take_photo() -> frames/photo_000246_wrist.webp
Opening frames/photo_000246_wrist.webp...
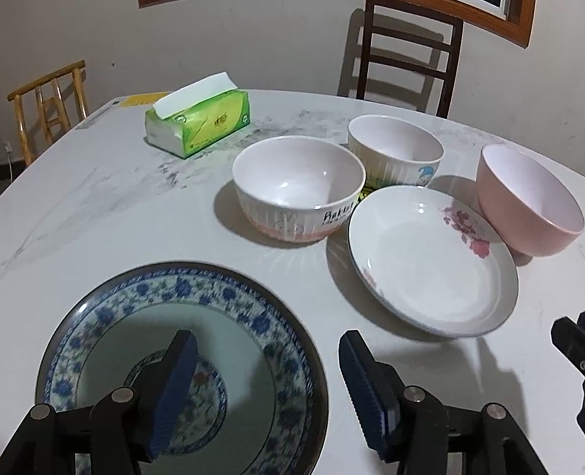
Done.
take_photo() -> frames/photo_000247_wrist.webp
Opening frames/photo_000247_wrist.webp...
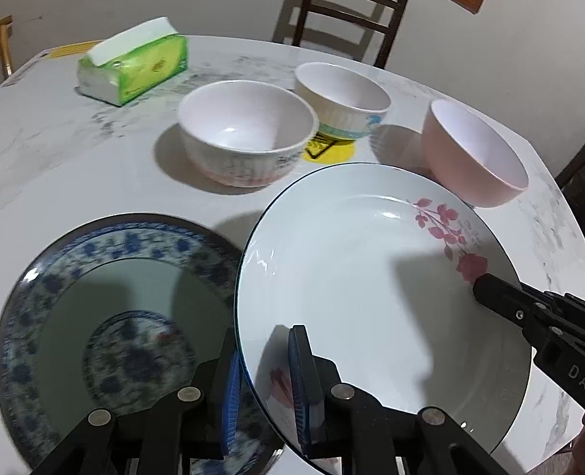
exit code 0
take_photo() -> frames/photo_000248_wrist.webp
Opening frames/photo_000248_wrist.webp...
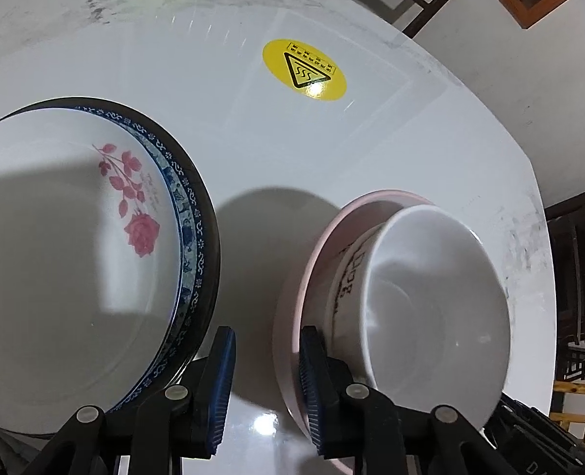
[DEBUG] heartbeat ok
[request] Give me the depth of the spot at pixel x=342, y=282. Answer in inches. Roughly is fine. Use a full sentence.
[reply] From the lens, the spot at pixel x=342, y=282 is about 4 inches away.
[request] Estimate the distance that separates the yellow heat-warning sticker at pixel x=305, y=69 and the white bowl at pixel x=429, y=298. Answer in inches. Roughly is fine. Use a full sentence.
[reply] The yellow heat-warning sticker at pixel x=305, y=69 and the white bowl at pixel x=429, y=298 sit about 10 inches from each other.
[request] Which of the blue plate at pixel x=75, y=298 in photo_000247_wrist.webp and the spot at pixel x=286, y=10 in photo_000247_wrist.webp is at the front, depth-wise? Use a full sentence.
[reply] Out of the blue plate at pixel x=75, y=298 in photo_000247_wrist.webp and the spot at pixel x=286, y=10 in photo_000247_wrist.webp, closest to the camera is the blue plate at pixel x=75, y=298 in photo_000247_wrist.webp.
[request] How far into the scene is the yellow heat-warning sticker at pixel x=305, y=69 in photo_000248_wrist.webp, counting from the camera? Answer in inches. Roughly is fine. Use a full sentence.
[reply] As far as I can tell, the yellow heat-warning sticker at pixel x=305, y=69 in photo_000248_wrist.webp is 11 inches from the camera.
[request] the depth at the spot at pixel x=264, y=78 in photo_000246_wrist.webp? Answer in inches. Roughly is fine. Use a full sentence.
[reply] The camera's distance to the spot at pixel x=264, y=78 in photo_000246_wrist.webp comes out to 41 inches.
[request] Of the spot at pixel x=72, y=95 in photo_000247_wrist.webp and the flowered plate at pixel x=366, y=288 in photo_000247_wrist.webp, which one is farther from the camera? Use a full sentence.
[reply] Between the flowered plate at pixel x=366, y=288 in photo_000247_wrist.webp and the spot at pixel x=72, y=95 in photo_000247_wrist.webp, the one lying at greater depth is the spot at pixel x=72, y=95 in photo_000247_wrist.webp.
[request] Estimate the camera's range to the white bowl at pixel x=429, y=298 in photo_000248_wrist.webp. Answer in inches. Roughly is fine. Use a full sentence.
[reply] Looking through the camera, the white bowl at pixel x=429, y=298 in photo_000248_wrist.webp is about 7 inches away.
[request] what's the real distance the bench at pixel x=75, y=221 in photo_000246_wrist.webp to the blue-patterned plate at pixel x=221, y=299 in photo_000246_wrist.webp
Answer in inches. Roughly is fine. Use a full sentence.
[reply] The vector from the bench at pixel x=75, y=221 in photo_000246_wrist.webp to the blue-patterned plate at pixel x=221, y=299 in photo_000246_wrist.webp has a length of 9 inches.
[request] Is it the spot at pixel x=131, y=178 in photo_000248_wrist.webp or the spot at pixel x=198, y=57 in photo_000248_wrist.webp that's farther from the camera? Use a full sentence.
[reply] Between the spot at pixel x=131, y=178 in photo_000248_wrist.webp and the spot at pixel x=198, y=57 in photo_000248_wrist.webp, the greater distance from the camera belongs to the spot at pixel x=198, y=57 in photo_000248_wrist.webp.
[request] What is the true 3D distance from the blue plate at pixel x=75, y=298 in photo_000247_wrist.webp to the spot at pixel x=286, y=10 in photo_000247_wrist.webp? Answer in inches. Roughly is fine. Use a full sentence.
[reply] The blue plate at pixel x=75, y=298 in photo_000247_wrist.webp and the spot at pixel x=286, y=10 in photo_000247_wrist.webp are 45 inches apart.
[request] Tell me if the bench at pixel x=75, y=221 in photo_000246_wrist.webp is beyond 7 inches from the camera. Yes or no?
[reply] Yes.
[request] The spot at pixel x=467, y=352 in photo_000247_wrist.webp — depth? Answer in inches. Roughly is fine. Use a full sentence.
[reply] In camera coordinates, the spot at pixel x=467, y=352 in photo_000247_wrist.webp has a depth of 6 inches.
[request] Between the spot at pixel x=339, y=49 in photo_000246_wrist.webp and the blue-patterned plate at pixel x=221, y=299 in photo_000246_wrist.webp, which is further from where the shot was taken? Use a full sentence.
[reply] When the blue-patterned plate at pixel x=221, y=299 in photo_000246_wrist.webp and the spot at pixel x=339, y=49 in photo_000246_wrist.webp are compared by camera distance, the farther is the spot at pixel x=339, y=49 in photo_000246_wrist.webp.
